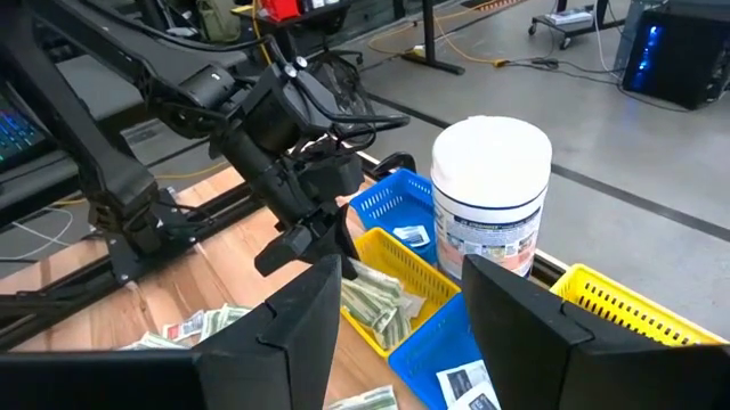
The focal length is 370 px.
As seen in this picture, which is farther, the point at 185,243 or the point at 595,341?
the point at 185,243

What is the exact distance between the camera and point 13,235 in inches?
82.37

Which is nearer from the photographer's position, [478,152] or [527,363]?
[527,363]

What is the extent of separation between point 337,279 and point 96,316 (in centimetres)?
59.2

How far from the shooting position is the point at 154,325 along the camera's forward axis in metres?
0.495

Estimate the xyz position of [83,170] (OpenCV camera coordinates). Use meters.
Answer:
(-0.371, -0.044, 0.469)

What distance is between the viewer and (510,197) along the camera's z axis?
309mm

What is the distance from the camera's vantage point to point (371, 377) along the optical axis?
1.309 feet

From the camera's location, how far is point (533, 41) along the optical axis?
3267 millimetres

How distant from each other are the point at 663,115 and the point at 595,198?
0.929 meters

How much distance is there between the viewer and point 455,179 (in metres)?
0.321

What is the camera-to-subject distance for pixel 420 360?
383 mm

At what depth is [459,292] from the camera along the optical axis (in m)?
0.399

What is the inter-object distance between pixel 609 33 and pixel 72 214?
4.147m

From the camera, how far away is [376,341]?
418 mm

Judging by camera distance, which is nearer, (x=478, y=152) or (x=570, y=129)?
(x=478, y=152)

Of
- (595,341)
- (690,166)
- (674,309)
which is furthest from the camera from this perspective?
(690,166)

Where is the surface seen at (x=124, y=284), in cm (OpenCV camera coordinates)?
(-36.9, 11.9, 54.4)

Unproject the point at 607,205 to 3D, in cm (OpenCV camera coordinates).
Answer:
(108.0, 0.5, 168.1)

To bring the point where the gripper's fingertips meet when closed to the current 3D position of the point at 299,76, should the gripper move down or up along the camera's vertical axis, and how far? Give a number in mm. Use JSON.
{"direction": "up", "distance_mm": 134}

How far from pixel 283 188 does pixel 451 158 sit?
16.7 cm

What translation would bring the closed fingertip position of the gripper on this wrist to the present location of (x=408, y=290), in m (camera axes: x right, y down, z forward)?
(0.037, 0.094, 0.370)

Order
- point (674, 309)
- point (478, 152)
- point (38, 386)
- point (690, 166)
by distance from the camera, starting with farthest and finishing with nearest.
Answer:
point (690, 166) > point (674, 309) > point (478, 152) > point (38, 386)

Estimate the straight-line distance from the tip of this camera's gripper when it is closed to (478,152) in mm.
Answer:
243

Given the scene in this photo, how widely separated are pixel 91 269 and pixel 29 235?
2.129m

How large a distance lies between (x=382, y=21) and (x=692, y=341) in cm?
412.6

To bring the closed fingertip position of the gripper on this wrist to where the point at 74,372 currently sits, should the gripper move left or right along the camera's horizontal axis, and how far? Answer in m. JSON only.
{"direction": "left", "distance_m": 0.039}
